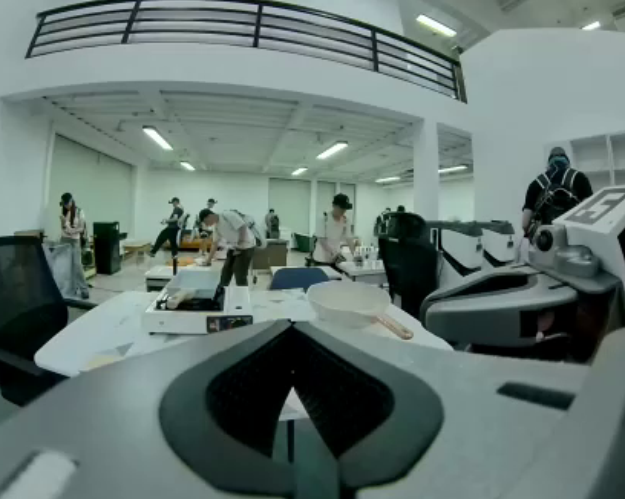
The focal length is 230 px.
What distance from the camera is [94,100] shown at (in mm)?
1980

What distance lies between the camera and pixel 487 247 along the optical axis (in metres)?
2.123

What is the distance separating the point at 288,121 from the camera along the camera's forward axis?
3.260m

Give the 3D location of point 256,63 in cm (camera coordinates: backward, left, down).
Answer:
(-177.5, 53.3, -181.2)

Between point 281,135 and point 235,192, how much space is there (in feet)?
7.839

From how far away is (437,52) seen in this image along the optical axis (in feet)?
8.359

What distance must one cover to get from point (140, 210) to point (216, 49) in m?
4.812

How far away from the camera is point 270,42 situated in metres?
1.940

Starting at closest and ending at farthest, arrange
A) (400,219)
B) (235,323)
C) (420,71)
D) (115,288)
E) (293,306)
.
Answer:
(235,323) < (293,306) < (400,219) < (420,71) < (115,288)

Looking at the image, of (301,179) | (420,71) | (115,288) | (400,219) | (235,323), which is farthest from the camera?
(301,179)

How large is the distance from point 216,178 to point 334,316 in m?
5.575

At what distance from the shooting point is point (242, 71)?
1.756 meters

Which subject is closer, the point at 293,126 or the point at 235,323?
the point at 235,323

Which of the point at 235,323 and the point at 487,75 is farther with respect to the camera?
the point at 487,75

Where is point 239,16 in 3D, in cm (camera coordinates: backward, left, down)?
(-174.2, 80.0, -262.9)

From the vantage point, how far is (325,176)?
540.3 centimetres

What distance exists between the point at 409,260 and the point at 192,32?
304.0 cm

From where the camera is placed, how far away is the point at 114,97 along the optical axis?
6.623 feet

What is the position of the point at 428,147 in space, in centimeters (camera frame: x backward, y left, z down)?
(-253.4, -145.5, -121.3)

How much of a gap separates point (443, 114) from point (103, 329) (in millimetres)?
3718

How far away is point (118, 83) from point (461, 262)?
371.2cm

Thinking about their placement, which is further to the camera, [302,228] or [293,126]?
[302,228]

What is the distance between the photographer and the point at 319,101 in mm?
2196
